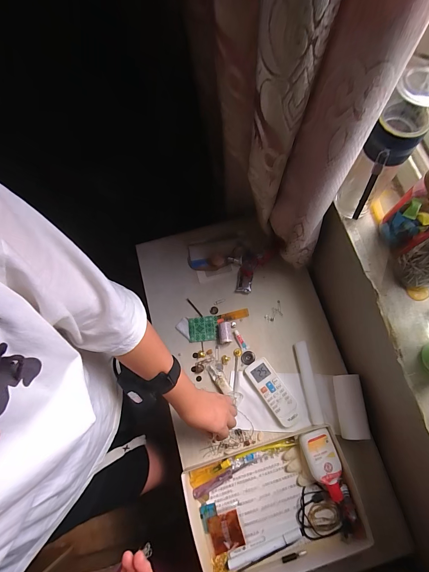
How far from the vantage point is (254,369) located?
584 millimetres

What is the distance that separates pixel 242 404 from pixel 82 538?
107.7cm

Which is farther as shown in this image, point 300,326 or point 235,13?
point 300,326

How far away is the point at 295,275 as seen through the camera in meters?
0.663

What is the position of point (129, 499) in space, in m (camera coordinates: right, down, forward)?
(-0.367, 0.931, 1.142)

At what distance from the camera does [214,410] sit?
0.471 m

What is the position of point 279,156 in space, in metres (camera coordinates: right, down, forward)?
(0.087, -0.165, 0.380)

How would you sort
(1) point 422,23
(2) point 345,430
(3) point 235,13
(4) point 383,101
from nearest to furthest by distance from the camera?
(1) point 422,23 → (4) point 383,101 → (3) point 235,13 → (2) point 345,430

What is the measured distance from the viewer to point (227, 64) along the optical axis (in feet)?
1.360

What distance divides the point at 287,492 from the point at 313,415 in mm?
158

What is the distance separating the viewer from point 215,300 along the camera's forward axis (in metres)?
0.664

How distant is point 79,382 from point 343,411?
1.585 feet

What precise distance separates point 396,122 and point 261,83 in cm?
19.3

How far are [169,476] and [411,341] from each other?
1197 millimetres

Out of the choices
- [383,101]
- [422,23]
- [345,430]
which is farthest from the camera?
[345,430]

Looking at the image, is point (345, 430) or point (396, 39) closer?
point (396, 39)

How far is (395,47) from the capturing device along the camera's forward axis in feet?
0.782

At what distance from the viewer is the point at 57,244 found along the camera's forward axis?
0.947ft

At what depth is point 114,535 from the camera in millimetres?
1043

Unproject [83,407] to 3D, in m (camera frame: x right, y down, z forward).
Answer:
(-0.144, 0.137, 0.306)

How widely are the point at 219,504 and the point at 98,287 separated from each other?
486 millimetres

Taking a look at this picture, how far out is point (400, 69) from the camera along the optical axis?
0.261 metres

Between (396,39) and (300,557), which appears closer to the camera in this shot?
(396,39)
